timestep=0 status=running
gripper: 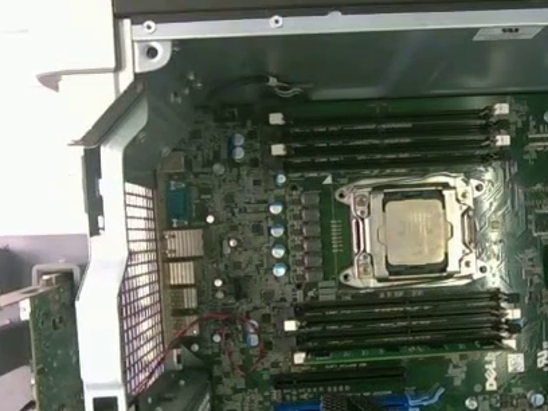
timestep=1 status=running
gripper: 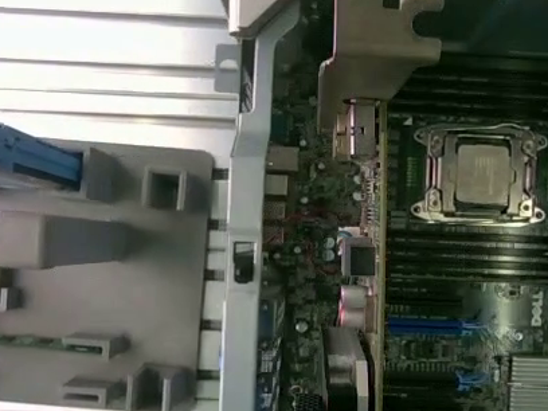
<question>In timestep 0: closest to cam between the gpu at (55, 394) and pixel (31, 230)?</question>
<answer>That's the gpu at (55, 394).</answer>
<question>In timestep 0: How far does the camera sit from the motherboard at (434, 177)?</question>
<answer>Looks like 350 mm.</answer>
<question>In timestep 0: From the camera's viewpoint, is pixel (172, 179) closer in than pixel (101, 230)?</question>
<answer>nope</answer>
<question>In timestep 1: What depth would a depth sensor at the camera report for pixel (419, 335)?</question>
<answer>386 mm.</answer>
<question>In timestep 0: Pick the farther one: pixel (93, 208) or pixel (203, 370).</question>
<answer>Pixel (203, 370) is the more distant one.</answer>
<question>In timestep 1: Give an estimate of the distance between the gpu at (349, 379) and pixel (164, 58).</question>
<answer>approx 360 mm</answer>
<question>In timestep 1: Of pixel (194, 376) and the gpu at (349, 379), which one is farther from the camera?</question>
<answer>Pixel (194, 376) is the more distant one.</answer>
